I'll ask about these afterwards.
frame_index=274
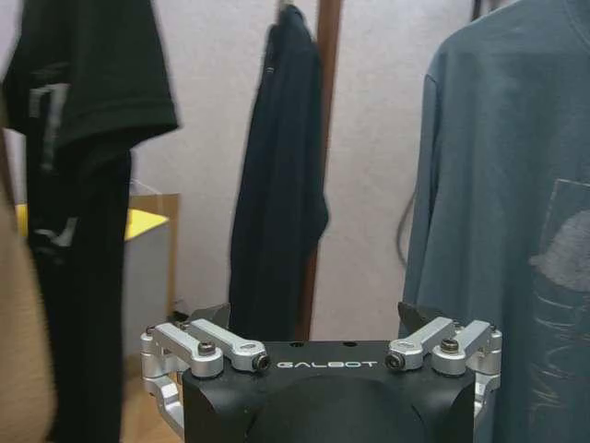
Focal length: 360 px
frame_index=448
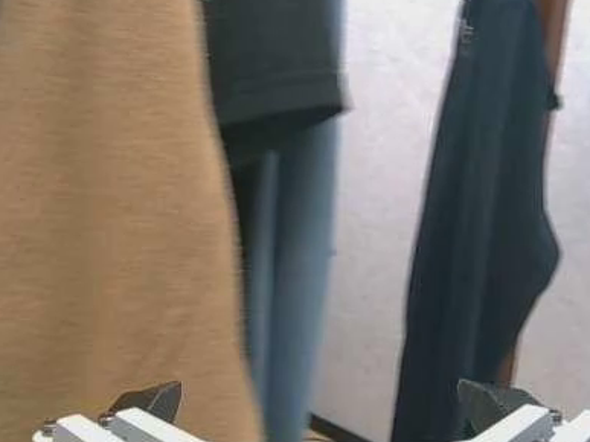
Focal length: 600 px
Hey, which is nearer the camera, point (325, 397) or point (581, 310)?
Point (581, 310).
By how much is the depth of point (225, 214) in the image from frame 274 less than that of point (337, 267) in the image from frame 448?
0.48 m.
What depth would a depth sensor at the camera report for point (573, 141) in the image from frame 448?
Around 1.55 m.
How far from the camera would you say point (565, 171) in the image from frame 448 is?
Around 1.56 m.
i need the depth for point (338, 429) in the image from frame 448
Around 2.09 m.
